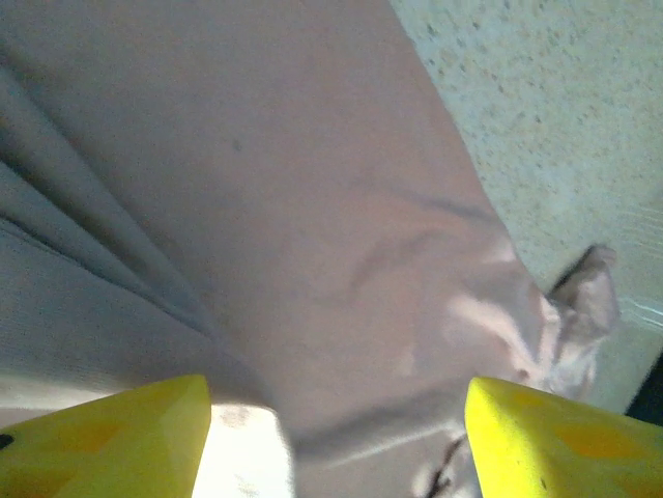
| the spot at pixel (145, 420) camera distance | 6.8 cm |
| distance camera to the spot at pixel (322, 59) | 14.2 cm |
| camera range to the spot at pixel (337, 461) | 22.1 cm |
